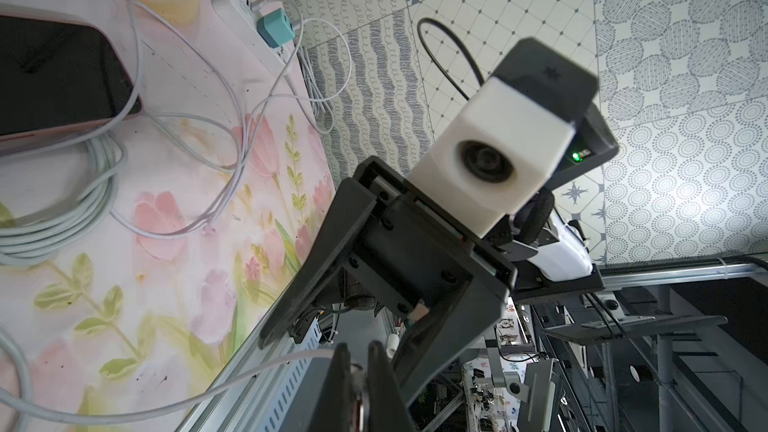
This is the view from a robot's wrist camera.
**Question:** How far in the gripper's pointing direction does the phone lie beyond the fingertips? (Unit: inches)
**Answer:** Still 5.9 inches.

**Question:** left or right to line up w/ the phone?
**Answer:** Pretty sure it's left.

**Question:** Homework: in the wrist camera image, how far above or below the gripper axis is the phone? (Unit: inches)
**Answer:** 2.6 inches up in the wrist view.

